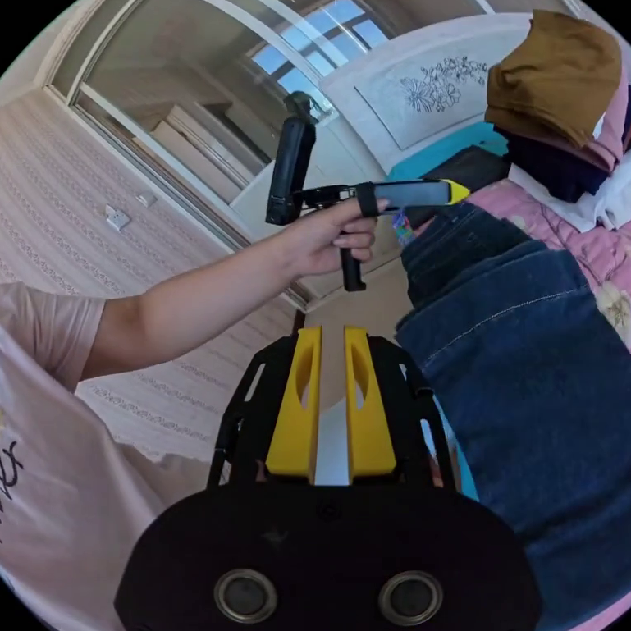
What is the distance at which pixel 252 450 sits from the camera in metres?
0.061

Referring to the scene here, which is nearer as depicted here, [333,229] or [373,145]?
[333,229]

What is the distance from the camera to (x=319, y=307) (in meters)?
1.576

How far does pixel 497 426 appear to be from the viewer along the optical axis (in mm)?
158

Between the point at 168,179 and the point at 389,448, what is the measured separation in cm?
155.6

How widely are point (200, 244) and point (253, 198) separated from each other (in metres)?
0.384

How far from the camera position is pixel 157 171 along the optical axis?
994 mm

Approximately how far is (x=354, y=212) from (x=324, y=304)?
1.345m

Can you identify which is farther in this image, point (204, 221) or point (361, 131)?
point (204, 221)

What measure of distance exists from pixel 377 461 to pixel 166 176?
156.2 cm

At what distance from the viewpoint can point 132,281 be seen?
807mm

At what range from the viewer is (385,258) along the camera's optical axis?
130.5 centimetres

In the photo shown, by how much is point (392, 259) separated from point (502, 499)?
1.294 meters

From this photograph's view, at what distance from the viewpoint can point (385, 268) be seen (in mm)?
1320

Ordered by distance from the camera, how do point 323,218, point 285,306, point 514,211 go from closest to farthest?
1. point 323,218
2. point 514,211
3. point 285,306

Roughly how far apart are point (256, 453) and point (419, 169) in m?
0.868

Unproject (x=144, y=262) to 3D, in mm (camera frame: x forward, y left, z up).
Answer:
(880, 787, 250)

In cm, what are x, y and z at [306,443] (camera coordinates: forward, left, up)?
(6.3, 0.3, -3.9)

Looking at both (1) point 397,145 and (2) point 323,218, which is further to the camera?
(1) point 397,145

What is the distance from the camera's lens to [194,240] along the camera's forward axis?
45.08 inches

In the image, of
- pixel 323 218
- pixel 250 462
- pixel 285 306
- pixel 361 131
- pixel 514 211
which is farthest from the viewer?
pixel 285 306

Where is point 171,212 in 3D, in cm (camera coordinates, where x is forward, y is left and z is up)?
(107.9, 80.7, 57.5)

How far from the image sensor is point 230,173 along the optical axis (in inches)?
42.75
